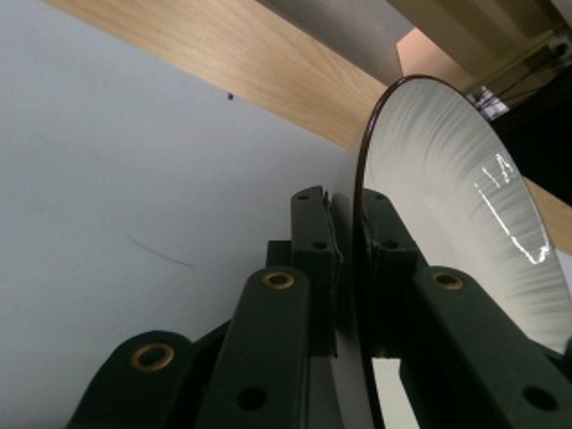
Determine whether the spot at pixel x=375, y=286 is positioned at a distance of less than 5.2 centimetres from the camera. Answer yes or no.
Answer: no
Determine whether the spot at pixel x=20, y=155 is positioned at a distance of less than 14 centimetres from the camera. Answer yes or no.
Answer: yes
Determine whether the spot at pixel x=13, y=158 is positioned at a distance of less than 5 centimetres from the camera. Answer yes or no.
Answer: no
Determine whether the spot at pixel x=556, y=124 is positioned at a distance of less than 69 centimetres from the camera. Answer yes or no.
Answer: no
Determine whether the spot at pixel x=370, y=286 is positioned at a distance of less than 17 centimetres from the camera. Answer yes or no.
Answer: yes
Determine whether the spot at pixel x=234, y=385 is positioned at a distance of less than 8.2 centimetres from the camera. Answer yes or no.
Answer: yes
